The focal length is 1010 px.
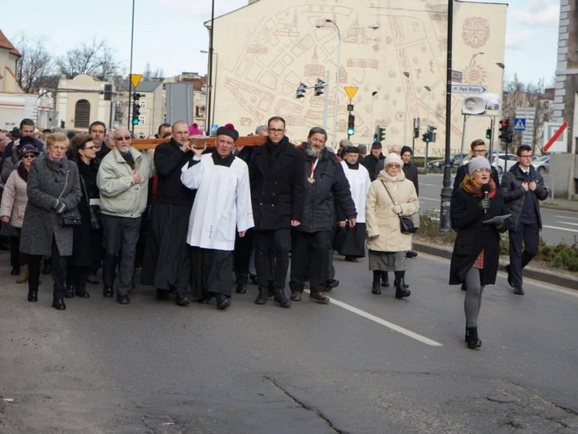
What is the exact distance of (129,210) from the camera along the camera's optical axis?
37.1 ft

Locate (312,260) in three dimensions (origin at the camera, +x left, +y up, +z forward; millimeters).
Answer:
(-271, -496, 11563)

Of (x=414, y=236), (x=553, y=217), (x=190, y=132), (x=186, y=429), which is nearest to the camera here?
(x=186, y=429)

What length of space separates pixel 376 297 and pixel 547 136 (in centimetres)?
2431

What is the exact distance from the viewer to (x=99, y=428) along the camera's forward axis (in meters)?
6.19

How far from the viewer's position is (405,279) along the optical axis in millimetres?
14557

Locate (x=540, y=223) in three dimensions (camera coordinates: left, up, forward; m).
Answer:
(-3.32, -0.09, 13.36)

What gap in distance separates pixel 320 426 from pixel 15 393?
216 cm

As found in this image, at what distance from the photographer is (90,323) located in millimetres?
9818

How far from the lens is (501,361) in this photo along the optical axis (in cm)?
871

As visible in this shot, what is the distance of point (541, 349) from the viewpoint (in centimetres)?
939

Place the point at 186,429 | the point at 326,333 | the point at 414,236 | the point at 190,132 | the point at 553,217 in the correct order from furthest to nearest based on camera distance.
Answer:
the point at 553,217 → the point at 414,236 → the point at 190,132 → the point at 326,333 → the point at 186,429

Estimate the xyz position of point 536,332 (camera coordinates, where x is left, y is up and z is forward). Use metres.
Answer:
(-2.53, -1.18, 10.36)

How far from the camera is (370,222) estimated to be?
1246cm

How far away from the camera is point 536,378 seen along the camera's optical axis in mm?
8057

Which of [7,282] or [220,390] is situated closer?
[220,390]

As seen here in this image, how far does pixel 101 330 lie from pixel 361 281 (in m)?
5.22

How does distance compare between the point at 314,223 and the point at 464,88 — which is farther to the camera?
the point at 464,88

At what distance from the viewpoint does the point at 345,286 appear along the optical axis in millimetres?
13266

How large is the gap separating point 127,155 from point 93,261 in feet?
4.36

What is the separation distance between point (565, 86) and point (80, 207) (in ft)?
111

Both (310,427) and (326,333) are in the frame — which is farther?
(326,333)

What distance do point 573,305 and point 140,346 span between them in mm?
6251
